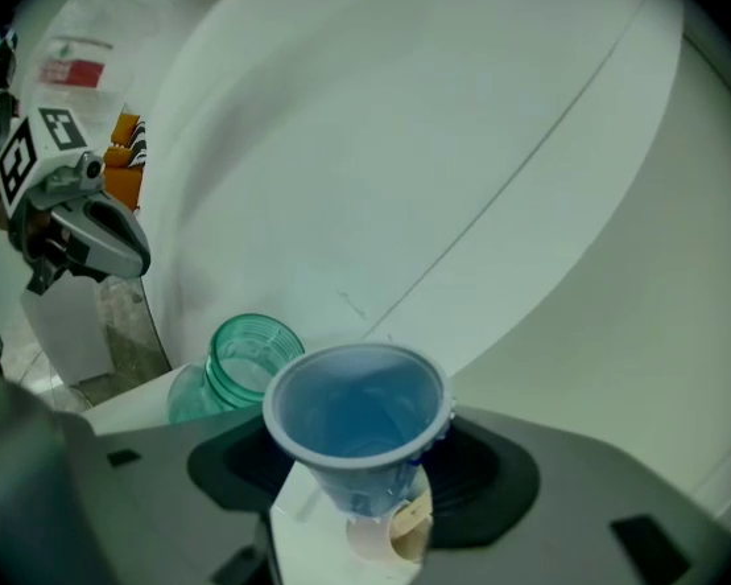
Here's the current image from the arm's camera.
In this image, the depth of pixel (327, 329) is roughly 0.250 m.
In this image, the depth of the jar at (240, 359) is roughly 0.113 m.
In this image, the depth of the cup at (356, 411) is roughly 0.098 m.
In this image, the depth of pixel (280, 201) is roughly 0.260 m.
In this image, the depth of pixel (516, 237) is roughly 0.152 m.
